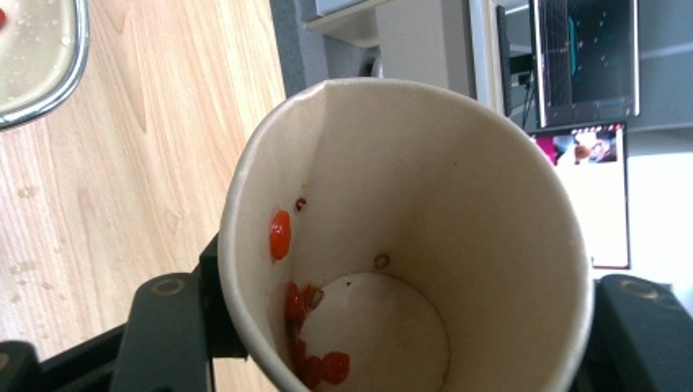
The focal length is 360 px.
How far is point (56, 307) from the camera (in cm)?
21.8
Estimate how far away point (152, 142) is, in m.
0.279
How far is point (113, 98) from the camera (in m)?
0.253
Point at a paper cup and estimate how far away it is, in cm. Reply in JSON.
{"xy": [437, 249], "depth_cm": 12.9}
